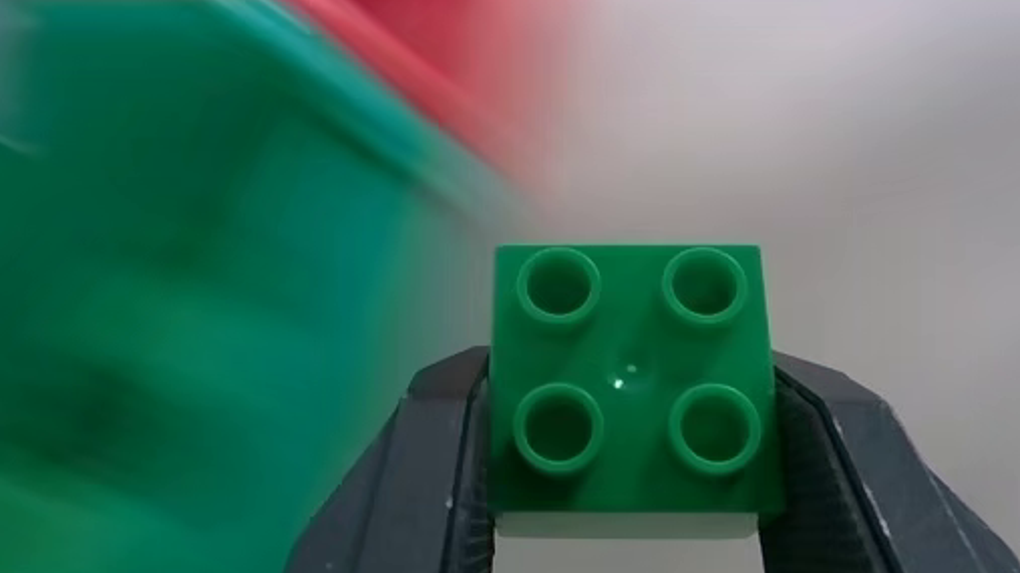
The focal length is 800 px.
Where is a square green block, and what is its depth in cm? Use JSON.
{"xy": [628, 389], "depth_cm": 8.4}
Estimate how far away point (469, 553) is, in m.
0.066
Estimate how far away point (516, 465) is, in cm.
8.3
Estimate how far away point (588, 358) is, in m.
0.086
